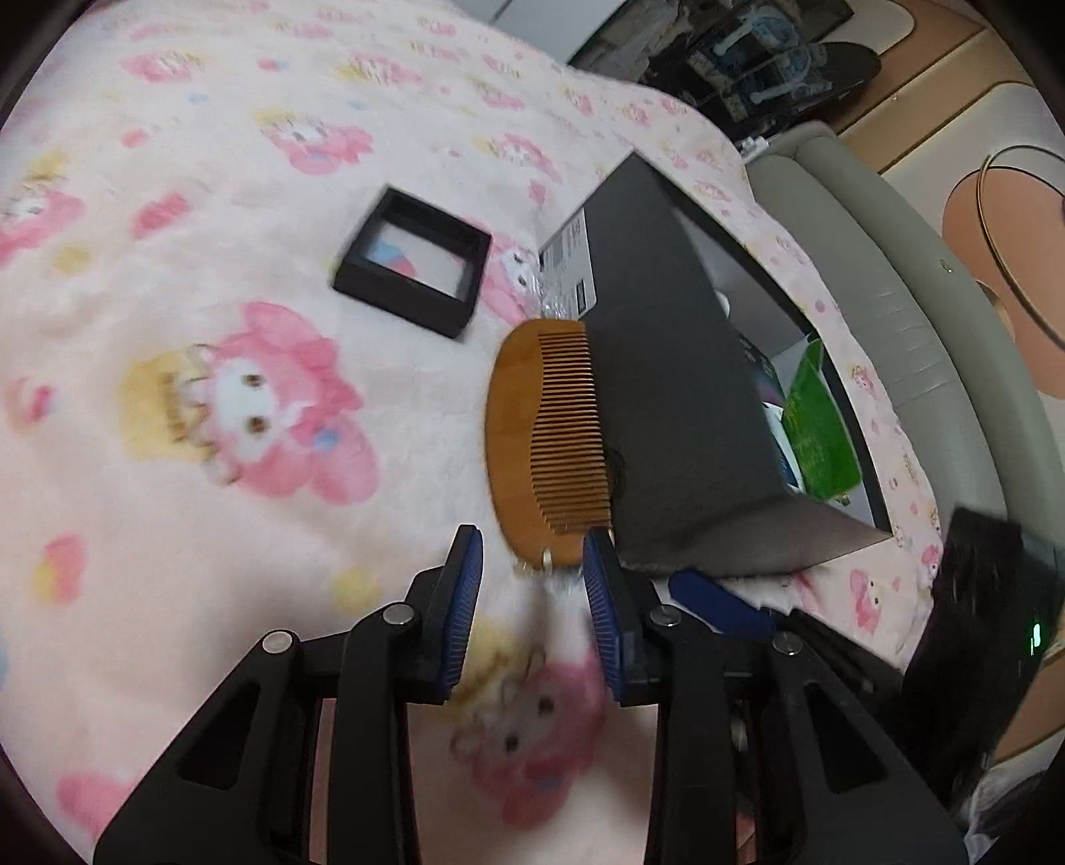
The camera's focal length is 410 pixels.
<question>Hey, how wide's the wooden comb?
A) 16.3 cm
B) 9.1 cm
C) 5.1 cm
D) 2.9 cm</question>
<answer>C) 5.1 cm</answer>
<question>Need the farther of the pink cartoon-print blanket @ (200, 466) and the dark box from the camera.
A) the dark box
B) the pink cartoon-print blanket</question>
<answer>A) the dark box</answer>
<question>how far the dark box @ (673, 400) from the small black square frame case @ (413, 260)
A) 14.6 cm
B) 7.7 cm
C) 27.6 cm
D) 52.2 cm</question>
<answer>A) 14.6 cm</answer>
